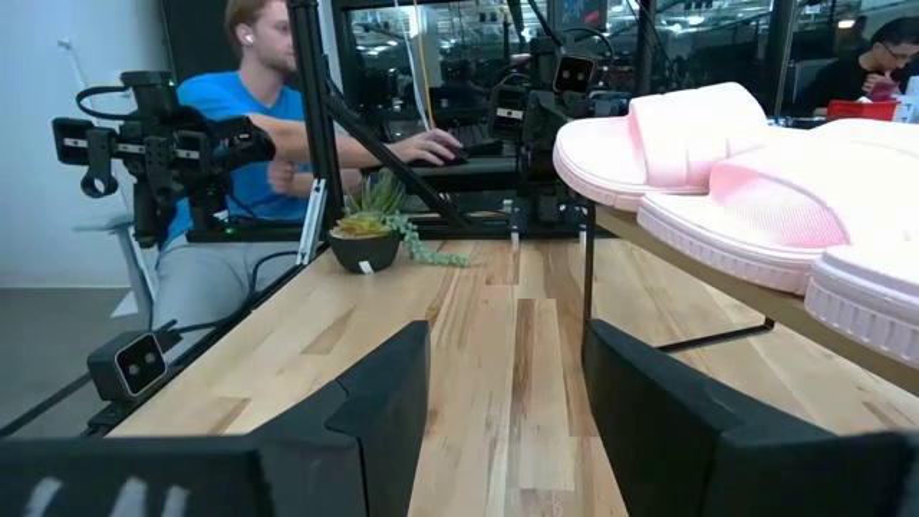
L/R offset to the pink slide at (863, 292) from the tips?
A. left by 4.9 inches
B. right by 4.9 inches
B. right by 4.9 inches
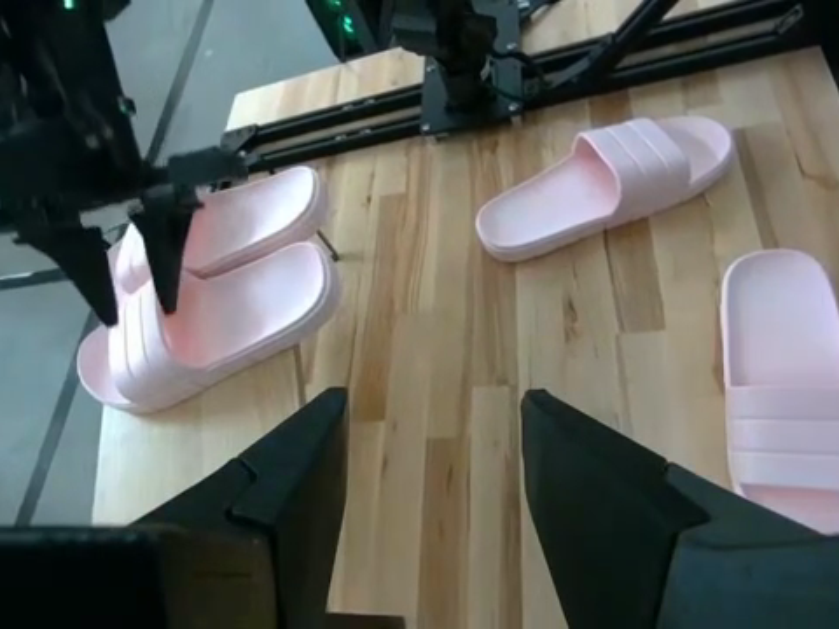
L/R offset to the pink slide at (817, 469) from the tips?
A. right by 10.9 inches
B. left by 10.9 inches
A. right by 10.9 inches
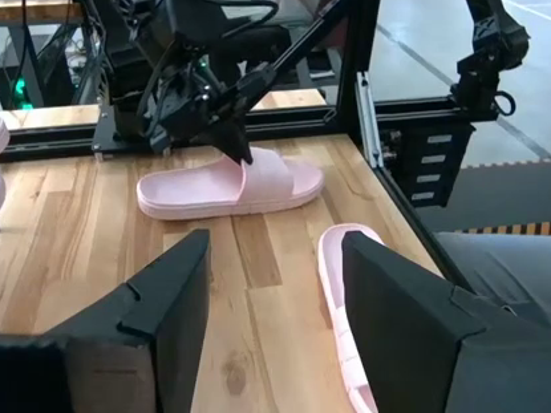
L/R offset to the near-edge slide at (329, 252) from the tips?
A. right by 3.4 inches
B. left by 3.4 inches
A. right by 3.4 inches
